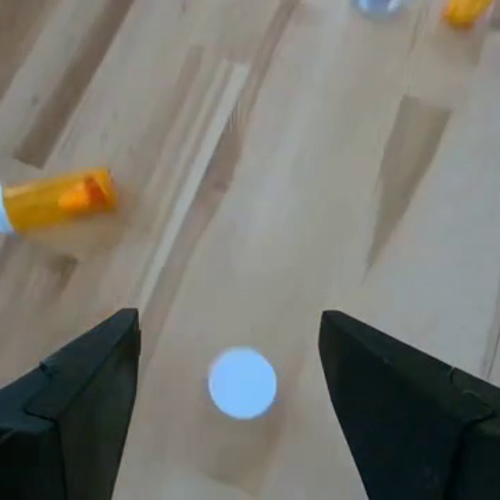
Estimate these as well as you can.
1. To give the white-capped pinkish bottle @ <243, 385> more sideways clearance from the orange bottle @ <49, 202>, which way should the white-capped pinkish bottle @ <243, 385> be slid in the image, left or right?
right
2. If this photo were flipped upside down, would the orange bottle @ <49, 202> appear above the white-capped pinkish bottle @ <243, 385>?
no
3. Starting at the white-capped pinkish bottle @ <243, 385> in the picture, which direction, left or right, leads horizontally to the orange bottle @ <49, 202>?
left
